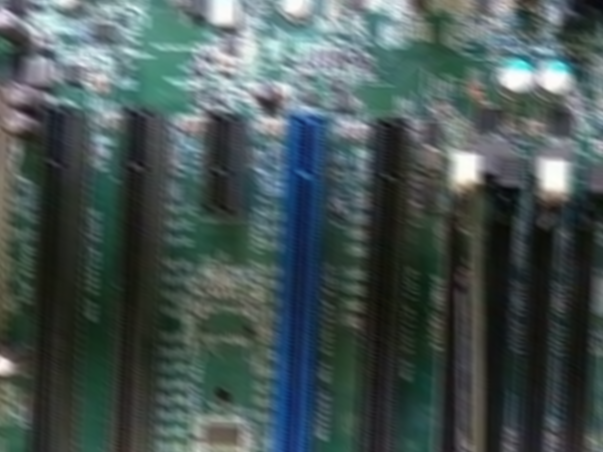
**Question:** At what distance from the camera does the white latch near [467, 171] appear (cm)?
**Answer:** About 17.0 cm.

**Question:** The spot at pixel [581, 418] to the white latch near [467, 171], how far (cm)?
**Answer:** About 6.6 cm.

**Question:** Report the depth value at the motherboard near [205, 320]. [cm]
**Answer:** About 19.2 cm.

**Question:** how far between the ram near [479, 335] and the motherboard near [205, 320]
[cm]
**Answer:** About 6.9 cm.

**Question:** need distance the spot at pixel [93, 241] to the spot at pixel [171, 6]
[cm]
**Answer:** About 6.3 cm.

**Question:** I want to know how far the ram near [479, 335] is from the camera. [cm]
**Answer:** About 17.7 cm.

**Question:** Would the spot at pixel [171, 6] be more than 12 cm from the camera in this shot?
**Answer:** Yes.

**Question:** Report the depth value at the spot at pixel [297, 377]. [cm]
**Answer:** About 18.0 cm.

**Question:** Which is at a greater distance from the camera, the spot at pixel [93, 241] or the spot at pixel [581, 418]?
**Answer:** The spot at pixel [93, 241].

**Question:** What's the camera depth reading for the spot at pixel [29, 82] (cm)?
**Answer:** About 20.2 cm.

